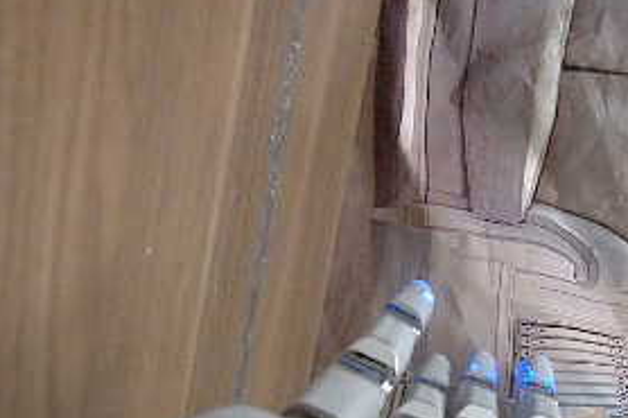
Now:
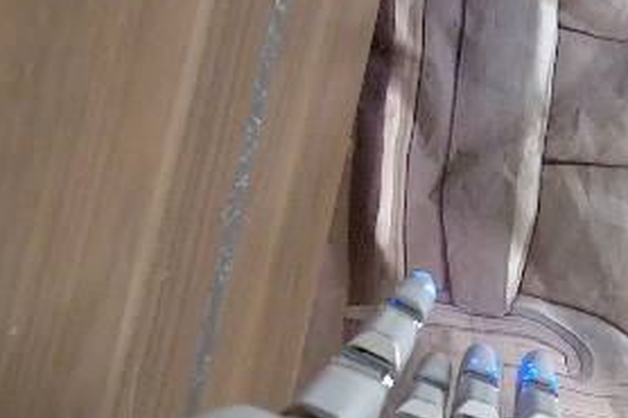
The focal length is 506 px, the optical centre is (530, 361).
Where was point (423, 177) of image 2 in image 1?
[445, 78]
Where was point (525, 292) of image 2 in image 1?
[539, 200]
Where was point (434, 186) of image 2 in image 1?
[456, 88]
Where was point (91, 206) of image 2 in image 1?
[187, 150]
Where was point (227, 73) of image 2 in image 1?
[273, 9]
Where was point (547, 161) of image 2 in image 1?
[567, 67]
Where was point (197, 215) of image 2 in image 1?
[254, 141]
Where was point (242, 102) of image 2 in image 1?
[285, 32]
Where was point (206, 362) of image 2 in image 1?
[262, 264]
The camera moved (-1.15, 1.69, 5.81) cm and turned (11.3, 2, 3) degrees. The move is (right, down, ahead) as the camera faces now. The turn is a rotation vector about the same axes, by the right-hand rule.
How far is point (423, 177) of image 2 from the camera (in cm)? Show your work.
Match in image 1: (445, 78)
Lens distortion: small, but non-square pixels can throw off triangulation
Depth by eye ≈ 60.0 cm
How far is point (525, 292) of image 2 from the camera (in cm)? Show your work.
Match in image 1: (539, 200)
Lens distortion: small, but non-square pixels can throw off triangulation
Depth by eye ≈ 62.8 cm
